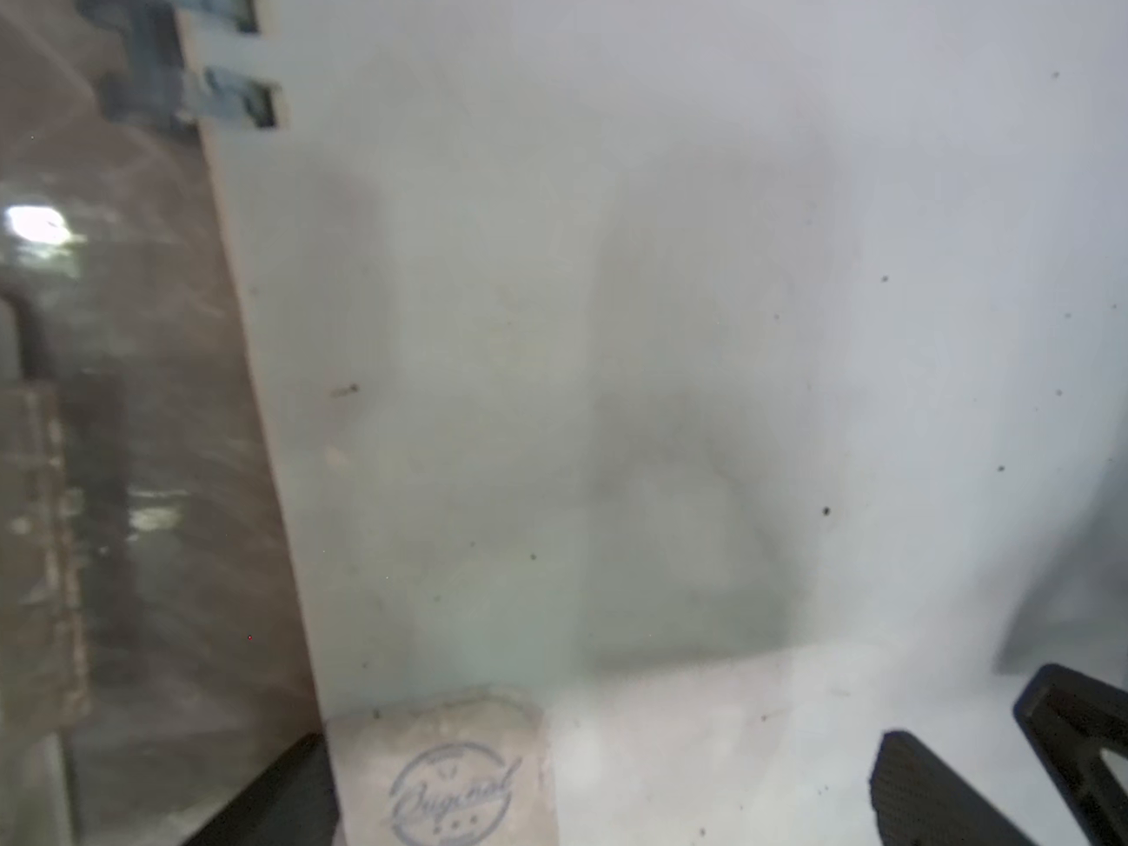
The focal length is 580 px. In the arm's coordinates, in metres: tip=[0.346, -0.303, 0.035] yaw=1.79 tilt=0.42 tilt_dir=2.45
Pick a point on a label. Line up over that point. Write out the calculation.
Label: at (441, 771)
Where the gripper would land: (584, 704)
Error right in the image ≈ -0.026 m
Error up in the image ≈ -0.006 m
Image right, in the arm's axes = (cos(yaw), sin(yaw)) = (cos(1.79), sin(1.79)) = (-0.217, 0.976)
Image up, in the arm's axes = (-sin(yaw), cos(yaw)) = (-0.976, -0.217)
Move = error right × image right + error up × image up = -0.026 × (-0.217, 0.976) + (-0.006) × (-0.976, -0.217) = (0.011, -0.024) m
Target = tip + move = (0.346, -0.303) + (0.011, -0.024) = (0.357, -0.327) m
Distance to move = √(0.011² + (-0.024)²) = 0.026 m
Lined up before moving (within 0.02 m)? 0.026 ≥ 0.02, so no
